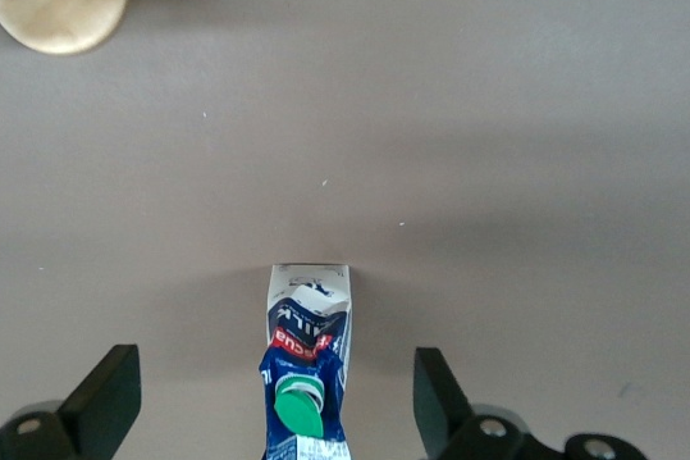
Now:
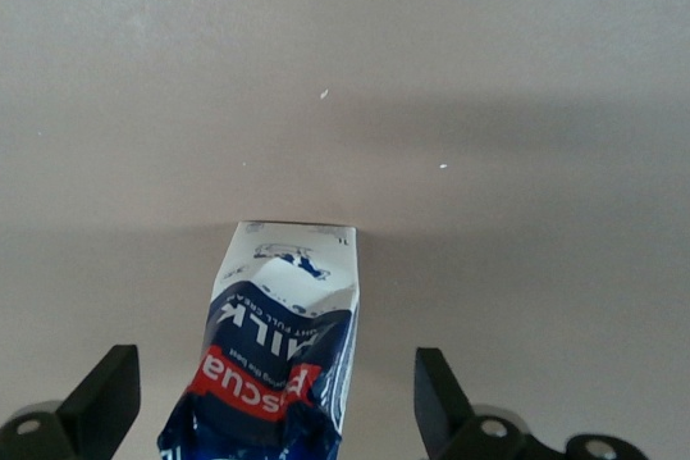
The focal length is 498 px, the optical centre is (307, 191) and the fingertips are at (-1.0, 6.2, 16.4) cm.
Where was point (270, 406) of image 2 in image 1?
[308, 354]
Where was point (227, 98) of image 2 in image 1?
[262, 187]
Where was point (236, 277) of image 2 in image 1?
[281, 296]
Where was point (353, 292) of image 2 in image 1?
[348, 303]
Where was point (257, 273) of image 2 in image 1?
[293, 293]
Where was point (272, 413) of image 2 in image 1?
[310, 357]
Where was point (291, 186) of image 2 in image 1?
[305, 240]
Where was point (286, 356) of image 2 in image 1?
[313, 335]
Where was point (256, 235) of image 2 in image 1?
[286, 272]
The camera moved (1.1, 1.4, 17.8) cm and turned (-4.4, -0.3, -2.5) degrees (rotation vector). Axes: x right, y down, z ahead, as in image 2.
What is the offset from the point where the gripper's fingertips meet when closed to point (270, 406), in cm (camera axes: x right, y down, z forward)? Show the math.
Match in image 1: (308, 354)
Lens distortion: small
Without the rotation = (308, 354) rotated by (4.4, 0.3, 2.5) degrees = (304, 313)
Disparity in y = 313 - 406 = -93 px
Pixels from centre = 313 - 191 = 122 px
Depth = (focal length × move down - pixels from centre × move ahead) / disparity = (498 × 1.4 - 122 × 17.8) / (-93) = (697.2 - 2171.6) / (-93) = -1474.4 / (-93) = 15.9 cm
Right of the camera = (x - centre x) × depth / focal length = (270 - 307) × 15.9 / 498 = -1.2 cm
Down from the camera = (y - centre y) × depth / focal length = (406 - 191) × 15.9 / 498 = 6.9 cm
Offset = (right, down, depth) - fingertips = (-1.2, 6.9, 15.9) - (-1.0, 6.2, 16.4) = (-0.2, 0.7, -0.5) cm
If I closed now, would that point be between the fingertips? yes
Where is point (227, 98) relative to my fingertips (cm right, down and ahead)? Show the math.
Match in image 1: (262, 187)
Lens distortion: small
Without the rotation = (262, 187) rotated by (4.4, 0.3, 2.5) degrees = (266, 147)
Disparity in y = 147 - 98 = 49 px
Pixels from centre = 147 - 191 = -44 px
Depth = (focal length × move down - pixels from centre × move ahead) / disparity = (498 × 1.4 - (-44) × 17.8) / 49 = (697.2 - (-783.2)) / 49 = 1480.4 / 49 = 30.2 cm
Right of the camera = (x - centre x) × depth / focal length = (227 - 307) × 30.2 / 498 = -4.9 cm
Down from the camera = (y - centre y) × depth / focal length = (98 - 191) × 30.2 / 498 = -5.6 cm
Offset = (right, down, depth) - fingertips = (-4.9, -5.6, 30.2) - (-1.0, 6.2, 16.4) = (-3.9, -11.8, 13.8) cm
If I closed now, would that point be between the fingertips? no
